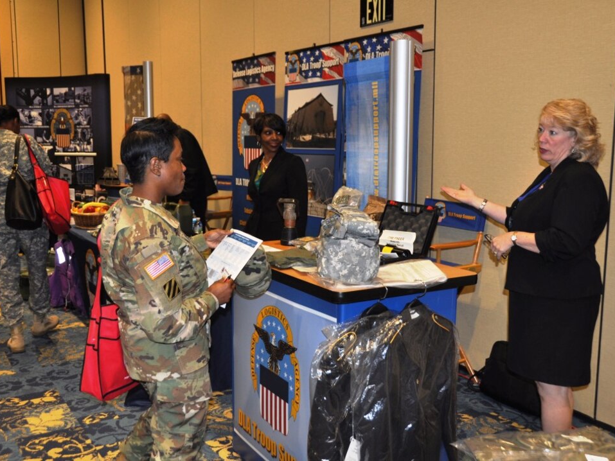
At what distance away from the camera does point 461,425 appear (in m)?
3.02

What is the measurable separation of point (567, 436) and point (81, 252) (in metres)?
3.74

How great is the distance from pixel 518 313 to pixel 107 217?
1650mm

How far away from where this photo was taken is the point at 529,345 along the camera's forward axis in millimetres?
2370

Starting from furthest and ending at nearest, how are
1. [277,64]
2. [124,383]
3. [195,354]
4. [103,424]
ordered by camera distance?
[277,64], [103,424], [124,383], [195,354]

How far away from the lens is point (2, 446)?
2.77m

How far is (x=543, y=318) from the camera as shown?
7.64 feet

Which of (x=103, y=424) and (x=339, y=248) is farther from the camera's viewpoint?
(x=103, y=424)

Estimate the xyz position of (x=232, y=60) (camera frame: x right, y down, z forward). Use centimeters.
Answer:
(-77, -175, 600)

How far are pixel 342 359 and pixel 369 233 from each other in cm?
43

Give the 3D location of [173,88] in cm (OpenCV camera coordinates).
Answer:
(-169, -179, 735)

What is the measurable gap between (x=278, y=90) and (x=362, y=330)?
3.88m

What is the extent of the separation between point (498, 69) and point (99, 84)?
706cm

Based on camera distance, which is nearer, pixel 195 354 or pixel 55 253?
pixel 195 354

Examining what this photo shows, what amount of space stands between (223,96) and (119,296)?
16.3 feet

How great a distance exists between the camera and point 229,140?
633 centimetres

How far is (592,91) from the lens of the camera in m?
3.02

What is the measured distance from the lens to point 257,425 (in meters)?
2.46

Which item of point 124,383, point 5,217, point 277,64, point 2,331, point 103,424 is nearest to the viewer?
point 124,383

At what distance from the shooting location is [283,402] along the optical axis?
2.25 m

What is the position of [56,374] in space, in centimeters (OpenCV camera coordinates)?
(-160, 91, 368)

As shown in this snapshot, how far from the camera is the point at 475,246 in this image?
368 cm

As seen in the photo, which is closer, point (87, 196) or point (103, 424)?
point (103, 424)
